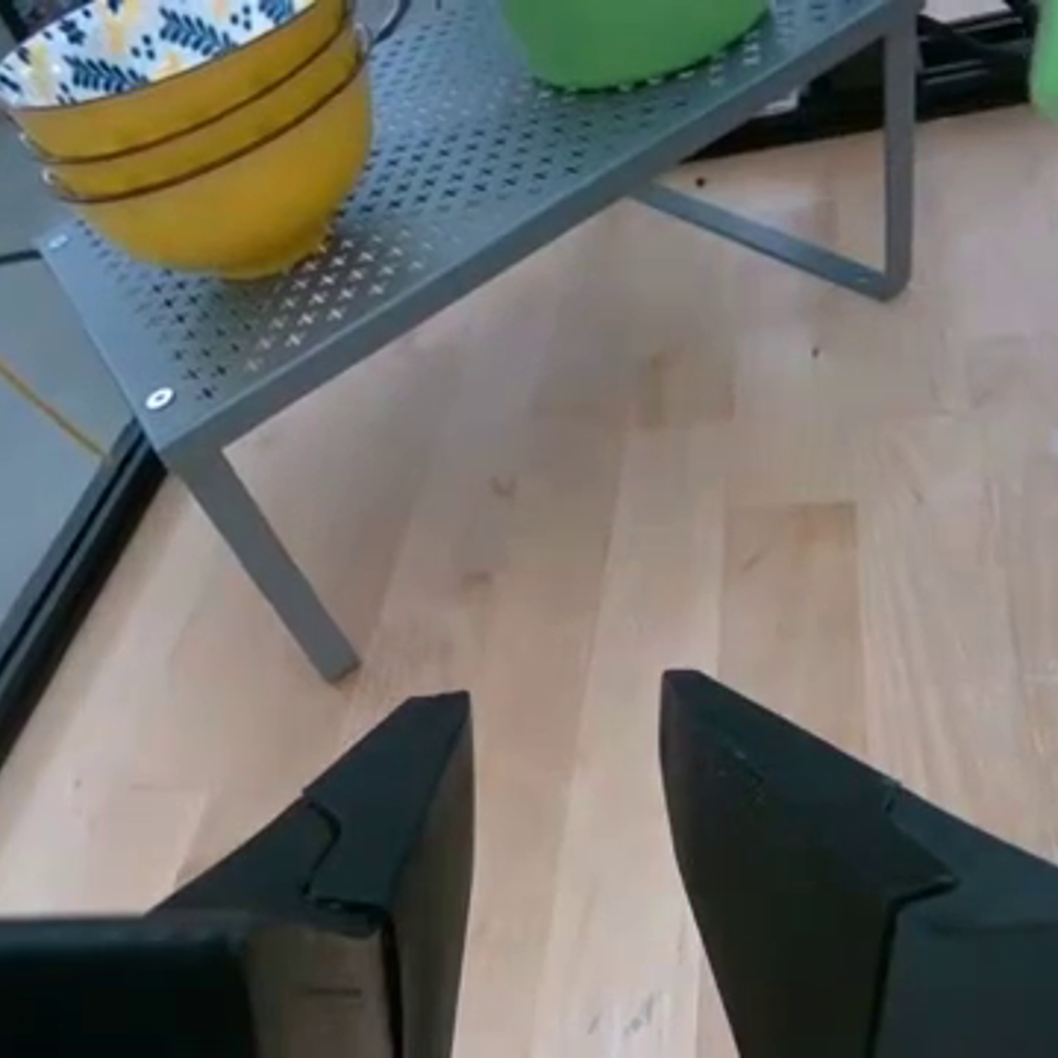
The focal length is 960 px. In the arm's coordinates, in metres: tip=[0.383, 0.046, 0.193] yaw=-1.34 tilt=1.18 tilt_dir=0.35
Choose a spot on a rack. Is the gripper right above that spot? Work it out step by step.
Rack: at (506, 157)
Going straight down, the gripper lands: below the picture
Offset right in the picture ≈ -0.008 m
Offset up in the picture ≈ 0.276 m
Picture right, in the arm's axes = (cos(yaw), sin(yaw)) = (cos(-1.34), sin(-1.34)) = (0.229, -0.973)
Picture up, in the arm's axes = (-sin(yaw), cos(yaw)) = (0.973, 0.229)
Move = offset right × picture right + offset up × picture up = -0.008 × (0.229, -0.973) + 0.276 × (0.973, 0.229) = (0.267, 0.071) m
New position = tip + move = (0.383, 0.046) + (0.267, 0.071) = (0.650, 0.117) m
Distance to move = √(0.267² + 0.071²) = 0.276 m
Lined up (within 0.02 m)? 0.276 ≥ 0.02, so no
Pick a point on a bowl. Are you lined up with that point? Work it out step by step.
Bowl: at (233, 221)
Going straight down, the gripper lands: below the picture
Offset right in the picture ≈ -0.091 m
Offset up in the picture ≈ 0.217 m
Picture right, in the arm's axes = (cos(yaw), sin(yaw)) = (cos(-1.34), sin(-1.34)) = (0.229, -0.973)
Picture up, in the arm's axes = (-sin(yaw), cos(yaw)) = (0.973, 0.229)
Move = offset right × picture right + offset up × picture up = -0.091 × (0.229, -0.973) + 0.217 × (0.973, 0.229) = (0.190, 0.138) m
New position = tip + move = (0.383, 0.046) + (0.190, 0.138) = (0.573, 0.184) m
Distance to move = √(0.190² + 0.138²) = 0.235 m
Lined up (within 0.02 m)? 0.235 ≥ 0.02, so no
